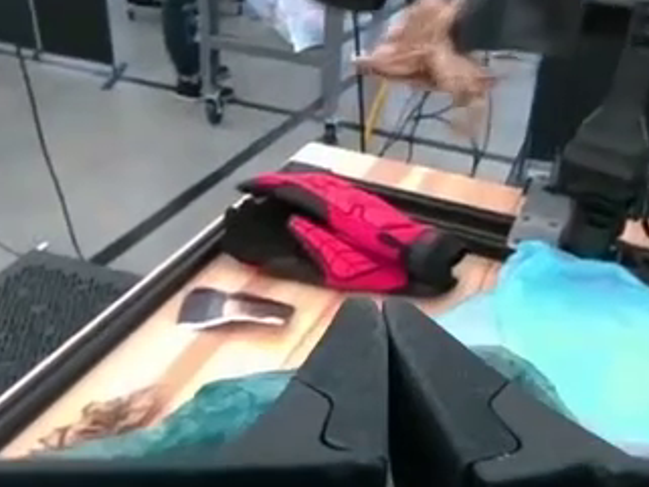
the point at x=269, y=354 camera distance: 0.59 m.
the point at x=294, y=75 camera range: 3.39 m.
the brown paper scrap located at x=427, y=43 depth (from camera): 0.22 m.
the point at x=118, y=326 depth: 0.60 m.
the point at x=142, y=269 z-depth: 1.97 m.
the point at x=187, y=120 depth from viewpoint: 2.90 m.
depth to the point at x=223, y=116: 2.96 m.
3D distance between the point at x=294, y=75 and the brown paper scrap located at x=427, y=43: 3.28 m.
